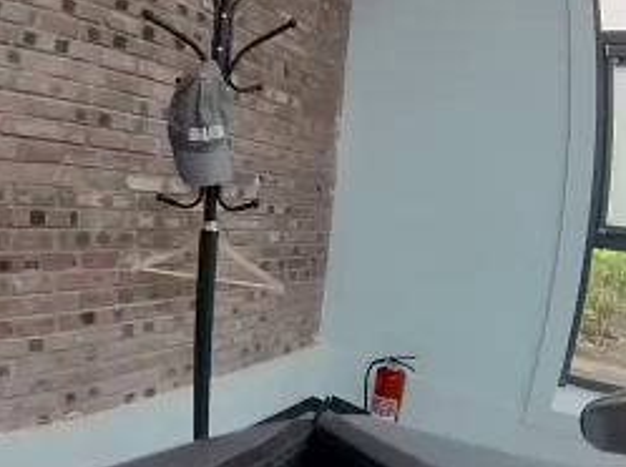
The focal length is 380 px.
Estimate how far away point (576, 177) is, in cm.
127.9
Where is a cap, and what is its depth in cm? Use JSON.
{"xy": [199, 126], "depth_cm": 79.6}
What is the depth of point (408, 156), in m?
1.72
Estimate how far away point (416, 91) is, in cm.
169.0
